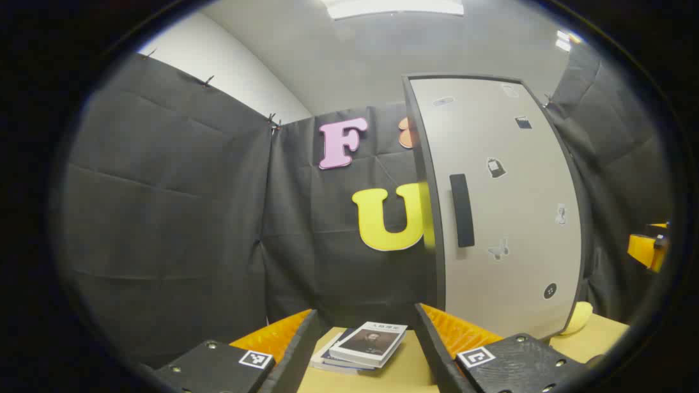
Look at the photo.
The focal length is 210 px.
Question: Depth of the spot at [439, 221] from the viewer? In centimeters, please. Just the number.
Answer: 36.0

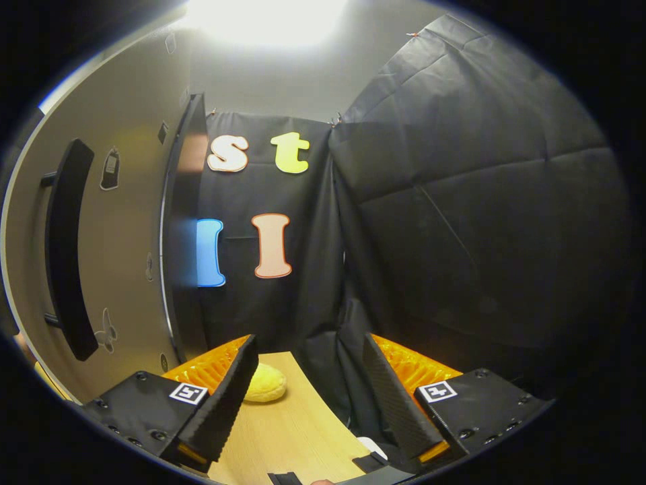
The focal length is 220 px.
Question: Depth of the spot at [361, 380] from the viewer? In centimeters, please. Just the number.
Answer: 76.7

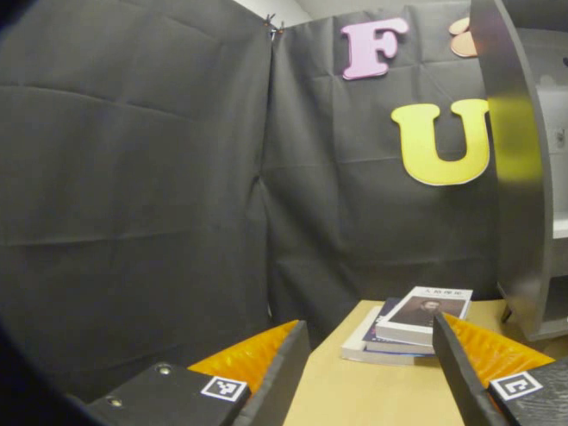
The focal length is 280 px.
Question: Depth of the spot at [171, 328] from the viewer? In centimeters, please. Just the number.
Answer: 68.4

